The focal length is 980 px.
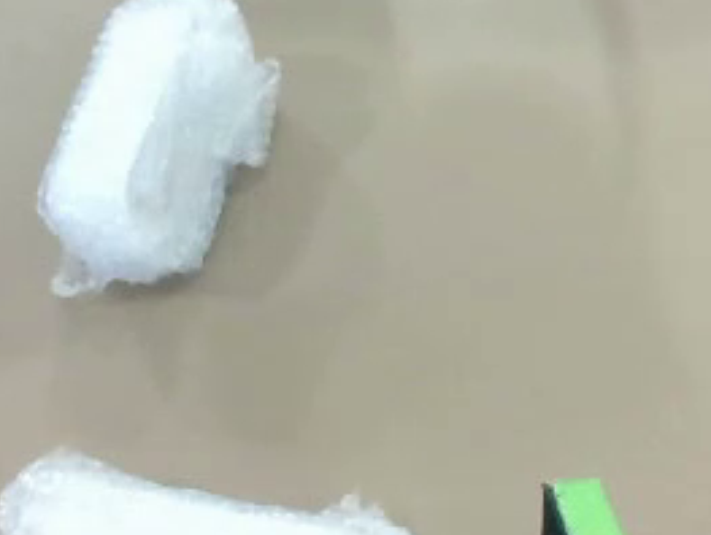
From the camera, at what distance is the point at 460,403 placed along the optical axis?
1.523 feet

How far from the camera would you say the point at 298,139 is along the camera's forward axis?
1.800 ft

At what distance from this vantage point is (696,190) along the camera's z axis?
0.512m

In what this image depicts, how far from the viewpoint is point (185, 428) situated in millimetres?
470

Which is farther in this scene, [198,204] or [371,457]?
[198,204]

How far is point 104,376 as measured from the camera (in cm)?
48.6

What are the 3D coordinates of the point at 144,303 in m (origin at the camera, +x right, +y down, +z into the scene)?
(-0.110, 0.019, 0.505)

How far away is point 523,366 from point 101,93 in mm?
248

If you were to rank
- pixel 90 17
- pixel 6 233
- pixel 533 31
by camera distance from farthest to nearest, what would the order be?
1. pixel 90 17
2. pixel 533 31
3. pixel 6 233

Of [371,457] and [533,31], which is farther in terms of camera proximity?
[533,31]

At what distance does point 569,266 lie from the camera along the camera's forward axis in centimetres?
49.6

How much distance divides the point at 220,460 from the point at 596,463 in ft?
0.582

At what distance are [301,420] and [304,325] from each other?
0.166 feet

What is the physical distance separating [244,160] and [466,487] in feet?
0.680

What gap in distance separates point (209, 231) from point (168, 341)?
6.2 centimetres

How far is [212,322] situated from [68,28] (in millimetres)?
245

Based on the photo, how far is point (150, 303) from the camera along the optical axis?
50.5cm

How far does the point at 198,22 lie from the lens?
1.606 ft

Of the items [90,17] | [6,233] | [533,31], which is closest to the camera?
[6,233]

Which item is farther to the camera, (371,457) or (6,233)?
(6,233)

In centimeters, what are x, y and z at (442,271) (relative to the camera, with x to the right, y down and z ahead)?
(4.4, 0.2, 50.1)

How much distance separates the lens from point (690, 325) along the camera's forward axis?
1.553 ft

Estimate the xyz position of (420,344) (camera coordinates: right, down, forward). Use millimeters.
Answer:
(32, 38, 482)
